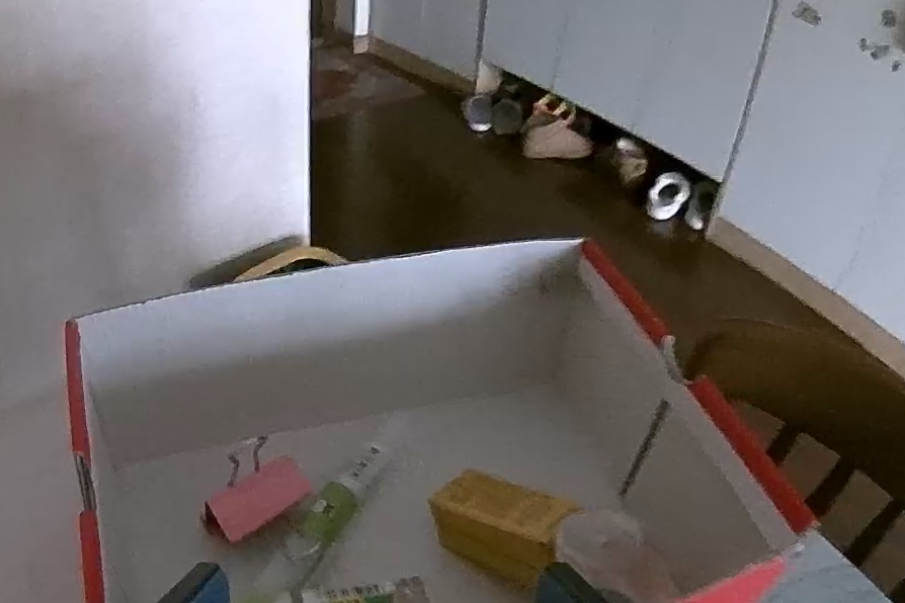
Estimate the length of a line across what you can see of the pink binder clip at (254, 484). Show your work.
Physical size ≈ 5.2 cm
Edges: (203, 520), (291, 459)
Apparent size = √((291 - 203)² + (520 - 459)²) = 107 px
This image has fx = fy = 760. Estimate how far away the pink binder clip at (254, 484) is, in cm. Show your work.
Depth = focal length × physical size / apparent size = 760 × 5.2 / 107 = 36.9 cm
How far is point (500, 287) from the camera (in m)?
0.398
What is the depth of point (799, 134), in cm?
158.1
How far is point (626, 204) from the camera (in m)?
2.082
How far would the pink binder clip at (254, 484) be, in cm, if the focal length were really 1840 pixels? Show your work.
Depth = focal length × physical size / apparent size = 1840 × 5.2 / 107 = 89.4 cm
